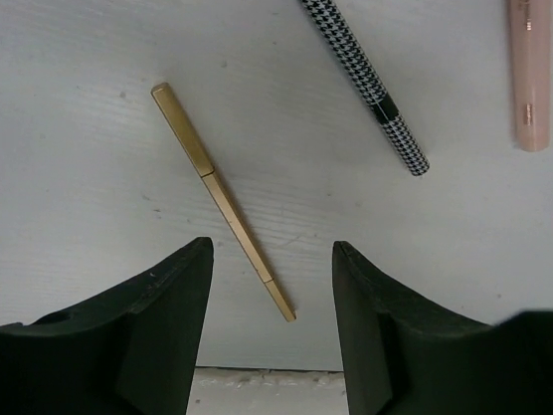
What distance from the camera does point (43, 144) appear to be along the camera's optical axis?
150 millimetres

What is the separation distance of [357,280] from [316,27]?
92mm

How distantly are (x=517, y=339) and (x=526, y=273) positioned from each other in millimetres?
253

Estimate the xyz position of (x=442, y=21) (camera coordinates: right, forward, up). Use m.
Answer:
(0.063, 0.143, 0.070)

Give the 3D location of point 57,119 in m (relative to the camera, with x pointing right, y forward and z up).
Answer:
(-0.082, 0.145, 0.033)

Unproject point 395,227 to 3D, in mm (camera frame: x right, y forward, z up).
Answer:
(63, 204, -10)

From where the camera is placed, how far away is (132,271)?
19.5 centimetres

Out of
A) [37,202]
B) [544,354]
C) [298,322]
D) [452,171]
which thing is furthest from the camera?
[298,322]

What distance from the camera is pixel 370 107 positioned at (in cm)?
16.0

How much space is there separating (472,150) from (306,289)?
11.3 cm

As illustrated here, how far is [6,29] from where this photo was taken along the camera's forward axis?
0.411ft

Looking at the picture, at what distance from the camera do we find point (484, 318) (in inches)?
10.65

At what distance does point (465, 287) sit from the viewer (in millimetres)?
245

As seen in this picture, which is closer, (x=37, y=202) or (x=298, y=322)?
(x=37, y=202)

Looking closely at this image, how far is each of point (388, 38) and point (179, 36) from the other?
3.02 inches

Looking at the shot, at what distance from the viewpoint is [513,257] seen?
234mm

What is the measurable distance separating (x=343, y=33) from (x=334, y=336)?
0.190m

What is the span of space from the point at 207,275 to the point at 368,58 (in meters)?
0.103

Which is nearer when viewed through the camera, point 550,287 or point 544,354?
point 544,354

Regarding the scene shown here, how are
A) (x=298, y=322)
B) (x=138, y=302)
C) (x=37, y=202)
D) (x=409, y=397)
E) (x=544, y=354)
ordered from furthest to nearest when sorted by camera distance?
(x=298, y=322) > (x=37, y=202) > (x=138, y=302) > (x=409, y=397) > (x=544, y=354)

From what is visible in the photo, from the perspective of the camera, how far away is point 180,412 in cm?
11.1

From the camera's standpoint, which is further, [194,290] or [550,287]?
[550,287]

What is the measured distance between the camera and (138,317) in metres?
0.079
